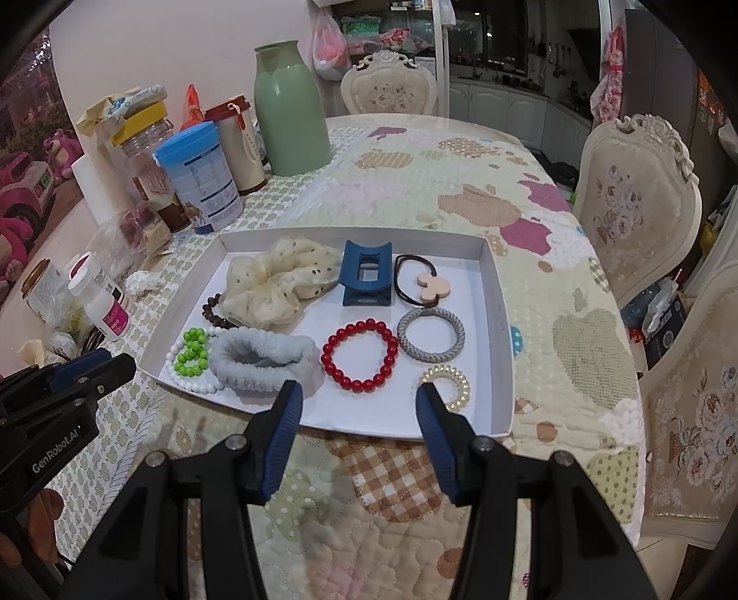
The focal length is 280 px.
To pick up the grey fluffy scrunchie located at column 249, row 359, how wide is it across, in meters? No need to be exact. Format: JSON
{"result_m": 0.05}
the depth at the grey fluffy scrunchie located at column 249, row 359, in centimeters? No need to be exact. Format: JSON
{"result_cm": 21}
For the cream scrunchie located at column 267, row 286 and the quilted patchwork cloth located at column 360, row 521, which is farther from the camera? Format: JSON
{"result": "cream scrunchie"}
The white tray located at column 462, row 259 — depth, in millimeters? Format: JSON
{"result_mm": 300}
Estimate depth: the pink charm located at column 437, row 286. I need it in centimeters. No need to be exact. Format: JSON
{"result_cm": 27}
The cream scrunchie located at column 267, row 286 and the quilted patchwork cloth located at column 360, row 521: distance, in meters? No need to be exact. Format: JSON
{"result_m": 0.22}
